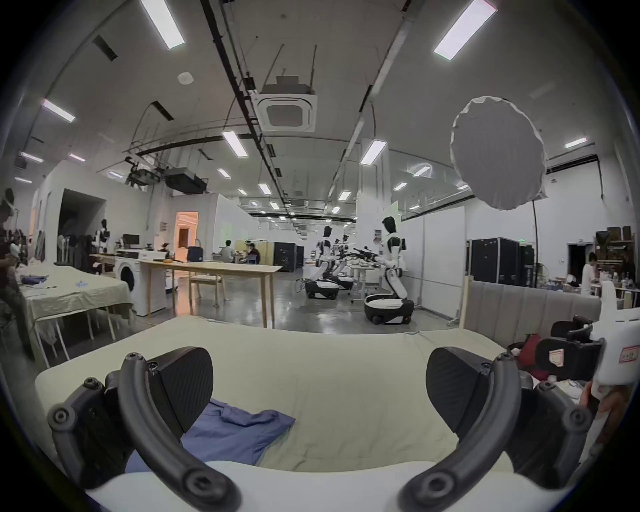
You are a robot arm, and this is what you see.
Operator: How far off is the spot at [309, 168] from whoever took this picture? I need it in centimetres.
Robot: Estimated at 797.0cm.
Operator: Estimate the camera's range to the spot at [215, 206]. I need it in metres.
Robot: It's 6.286m away.
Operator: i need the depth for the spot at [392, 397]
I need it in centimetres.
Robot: Roughly 49.5cm.
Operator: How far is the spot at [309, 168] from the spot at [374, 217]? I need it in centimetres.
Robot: 402.1cm or so.
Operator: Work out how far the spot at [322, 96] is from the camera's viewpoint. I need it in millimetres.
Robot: The camera is 3919mm from the spot at [322, 96].
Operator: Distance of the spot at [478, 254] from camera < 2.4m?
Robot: no
